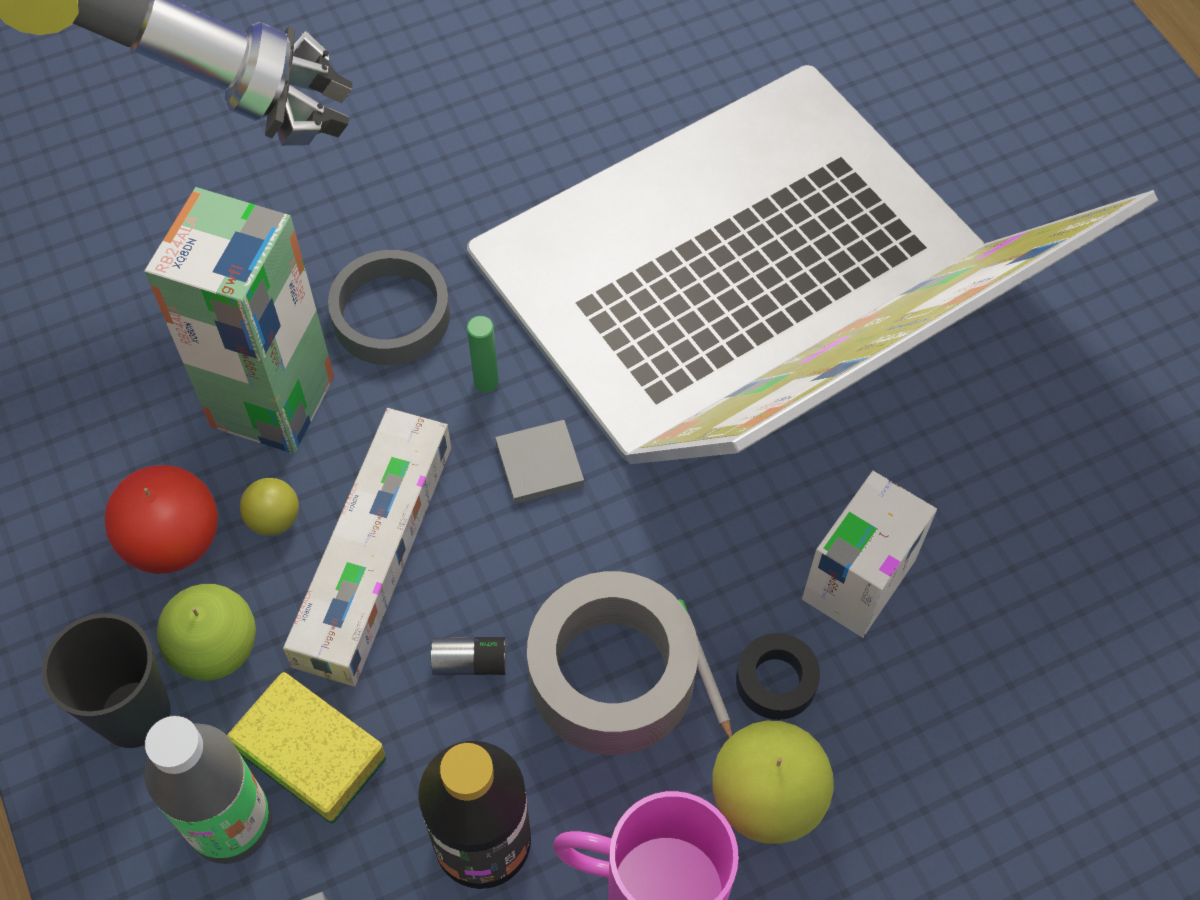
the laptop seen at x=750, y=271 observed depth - 1.2 m
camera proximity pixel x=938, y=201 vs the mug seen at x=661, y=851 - the mug seen at x=661, y=851
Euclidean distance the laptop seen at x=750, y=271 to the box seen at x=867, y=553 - 0.3 m
